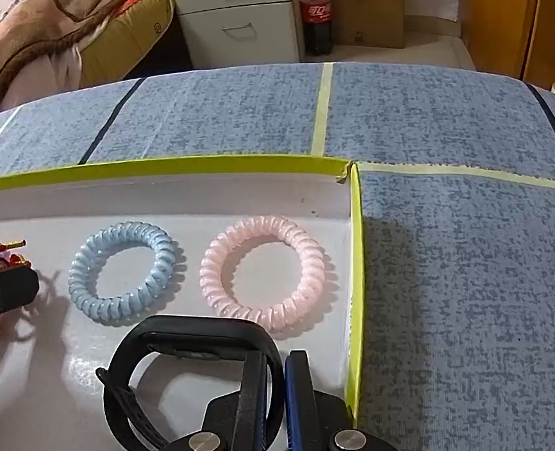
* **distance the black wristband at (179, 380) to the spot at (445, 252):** 12.0 cm
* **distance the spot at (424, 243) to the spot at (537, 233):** 5.9 cm
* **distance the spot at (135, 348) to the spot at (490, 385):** 12.8 cm
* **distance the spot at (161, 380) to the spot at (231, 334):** 3.8 cm
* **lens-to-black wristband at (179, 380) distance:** 13.5 cm
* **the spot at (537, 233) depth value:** 15.7 cm
